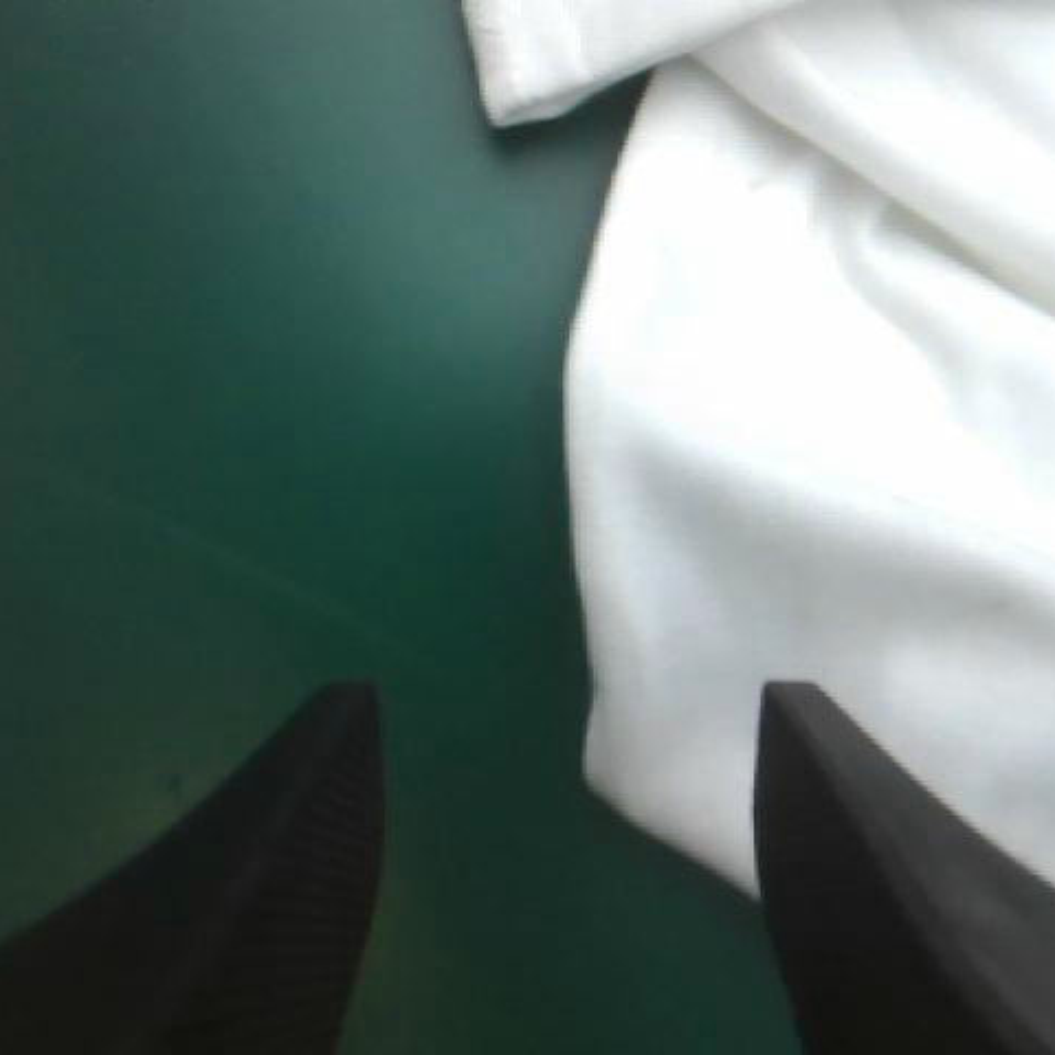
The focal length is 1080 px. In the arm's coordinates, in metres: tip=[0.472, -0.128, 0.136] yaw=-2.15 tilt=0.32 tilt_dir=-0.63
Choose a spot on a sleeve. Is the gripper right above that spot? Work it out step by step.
Sleeve: pixel (548, 53)
Where the gripper would land: (571, 657)
Error right in the image ≈ -0.001 m
Error up in the image ≈ 0.093 m
Image right, in the arm's axes = (cos(yaw), sin(yaw)) = (cos(-2.15), sin(-2.15)) = (-0.547, -0.837)
Image up, in the arm's axes = (-sin(yaw), cos(yaw)) = (0.837, -0.547)
Move = error right · image right + error up · image up = -0.001 · (-0.547, -0.837) + 0.093 · (0.837, -0.547) = (0.078, -0.050) m
New position = tip + move = (0.472, -0.128) + (0.078, -0.050) = (0.550, -0.178) m
Length of the move = √(0.078² + (-0.050)²) = 0.093 m
Lined up (within 0.02 m)? 0.093 ≥ 0.02, so no
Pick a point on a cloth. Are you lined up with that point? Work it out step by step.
Cloth: pixel (924, 352)
Where the gripper would land: (571, 657)
Error right in the image ≈ 0.057 m
Error up in the image ≈ 0.047 m
Image right, in the arm's axes = (cos(yaw), sin(yaw)) = (cos(-2.15), sin(-2.15)) = (-0.547, -0.837)
Image up, in the arm's axes = (-sin(yaw), cos(yaw)) = (0.837, -0.547)
Move = error right · image right + error up · image up = 0.057 · (-0.547, -0.837) + 0.047 · (0.837, -0.547) = (0.008, -0.073) m
New position = tip + move = (0.472, -0.128) + (0.008, -0.073) = (0.480, -0.201) m
Length of the move = √(0.008² + (-0.073)²) = 0.073 m
Lined up (within 0.02 m)? 0.073 ≥ 0.02, so no
